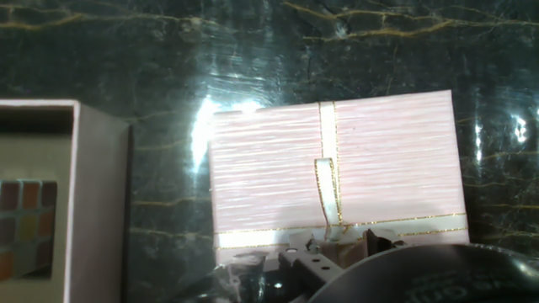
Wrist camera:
- What gripper opening do I need for the box near (388, 134)? (Unit: inches)
- 3.0in
- i need the depth for the box near (388, 134)
(Unit: inches)
- 9.0in
- Let me know the length of the box near (388, 134). (Unit: inches)
- 5.9in
